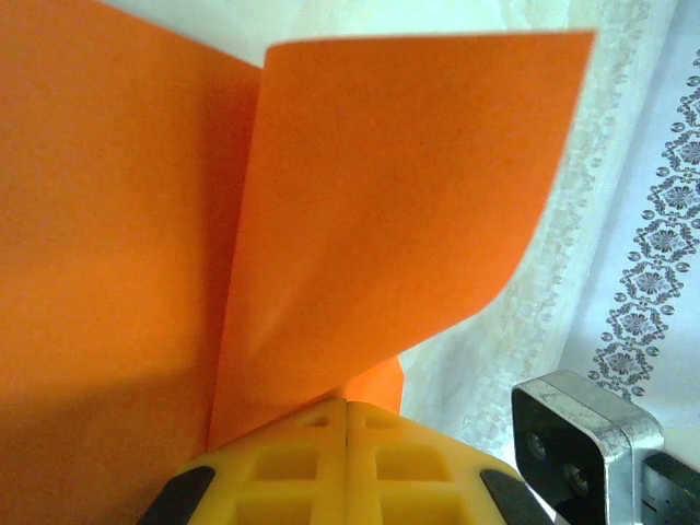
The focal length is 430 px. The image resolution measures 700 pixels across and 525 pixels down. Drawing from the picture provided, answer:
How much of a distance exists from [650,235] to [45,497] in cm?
70.6

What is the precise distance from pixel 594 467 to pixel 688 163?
2.006 feet

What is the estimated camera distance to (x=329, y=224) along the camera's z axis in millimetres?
66

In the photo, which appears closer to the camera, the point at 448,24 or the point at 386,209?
the point at 386,209

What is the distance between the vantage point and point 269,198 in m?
0.06

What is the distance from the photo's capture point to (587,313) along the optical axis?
2.046 ft

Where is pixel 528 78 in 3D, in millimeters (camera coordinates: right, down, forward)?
(27, -27, 62)

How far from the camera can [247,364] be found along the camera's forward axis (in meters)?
0.07

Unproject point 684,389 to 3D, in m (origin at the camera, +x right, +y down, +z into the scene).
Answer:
(0.453, 0.164, 0.564)

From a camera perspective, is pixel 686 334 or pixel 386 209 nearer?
pixel 386 209

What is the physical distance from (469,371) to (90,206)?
17.6 centimetres

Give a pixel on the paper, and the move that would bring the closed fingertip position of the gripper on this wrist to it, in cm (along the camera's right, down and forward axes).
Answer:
(383,186), offset (0.5, -4.6, -2.9)

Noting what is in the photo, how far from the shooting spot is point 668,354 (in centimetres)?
57.2

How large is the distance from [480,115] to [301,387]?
0.05 metres

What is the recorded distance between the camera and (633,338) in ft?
1.95

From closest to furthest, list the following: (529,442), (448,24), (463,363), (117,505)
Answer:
(117,505)
(448,24)
(529,442)
(463,363)

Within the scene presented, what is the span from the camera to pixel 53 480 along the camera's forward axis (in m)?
0.05

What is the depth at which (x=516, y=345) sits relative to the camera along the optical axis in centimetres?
26.5
